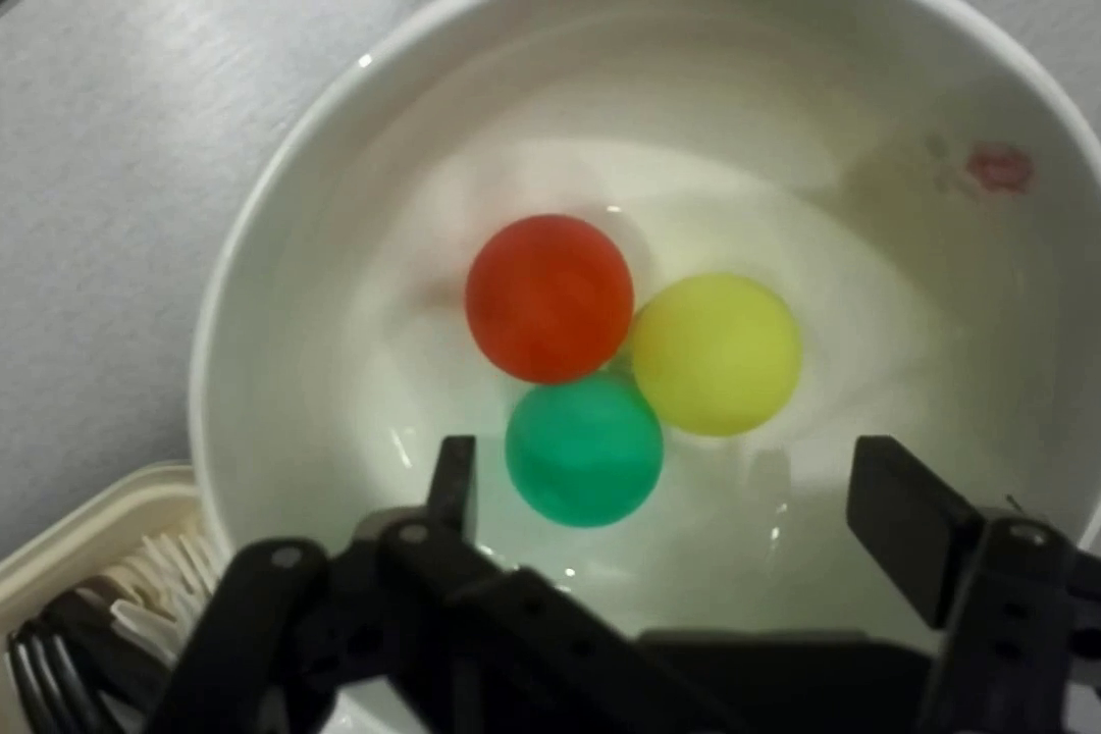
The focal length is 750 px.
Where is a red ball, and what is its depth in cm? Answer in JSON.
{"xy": [551, 298], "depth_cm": 17.6}
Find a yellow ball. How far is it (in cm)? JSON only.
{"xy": [718, 354], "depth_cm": 18.1}
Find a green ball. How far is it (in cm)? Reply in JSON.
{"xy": [583, 448], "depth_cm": 18.9}
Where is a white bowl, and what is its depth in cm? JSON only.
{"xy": [270, 337], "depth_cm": 15.3}
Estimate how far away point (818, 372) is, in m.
0.202
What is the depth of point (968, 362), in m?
0.170
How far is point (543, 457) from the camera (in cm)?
19.1
